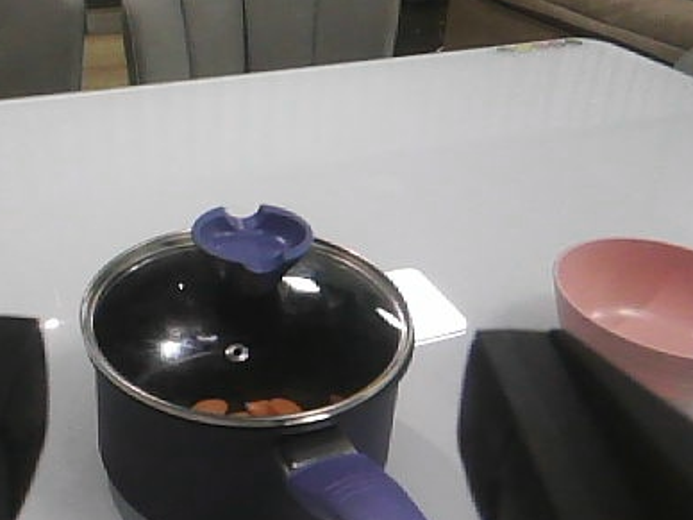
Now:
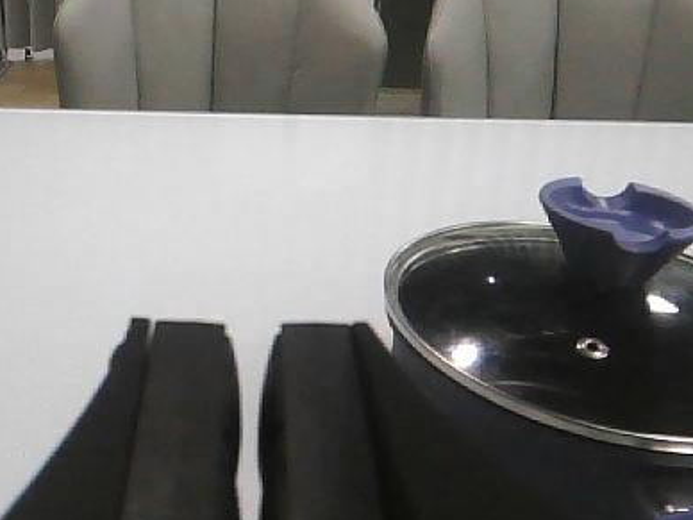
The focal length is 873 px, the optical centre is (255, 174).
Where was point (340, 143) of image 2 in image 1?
[45, 127]
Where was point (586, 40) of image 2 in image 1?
out of view
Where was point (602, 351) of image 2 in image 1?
[245, 353]
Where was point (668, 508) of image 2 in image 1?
[294, 464]
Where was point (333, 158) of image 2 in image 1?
[39, 145]
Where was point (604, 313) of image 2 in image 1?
[249, 315]
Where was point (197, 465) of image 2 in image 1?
on the gripper
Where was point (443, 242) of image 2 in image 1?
[130, 259]
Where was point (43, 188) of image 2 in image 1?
out of view
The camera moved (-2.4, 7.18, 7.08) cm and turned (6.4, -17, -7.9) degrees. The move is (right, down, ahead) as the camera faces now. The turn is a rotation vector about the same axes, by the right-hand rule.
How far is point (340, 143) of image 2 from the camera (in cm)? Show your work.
Match in image 1: (45, 127)
Lens distortion: small
Without the rotation = (45, 127) rotated by (-6.4, 17, 7.9) degrees = (309, 215)
Shift in y = 215 - 143 = 72 px
Pixels from centre = 215 - 174 = 41 px
Depth = (focal length * move down - pixels from centre * move ahead) / shift = (873 * 7.18 - 41 * 7.08) / 72 = (6268.14 - 290.28) / 72 = 5977.86 / 72 = 83.0 cm
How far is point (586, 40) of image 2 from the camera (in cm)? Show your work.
Match in image 1: out of view, so can't triangulate
Depth by eye ≈ 135.0 cm
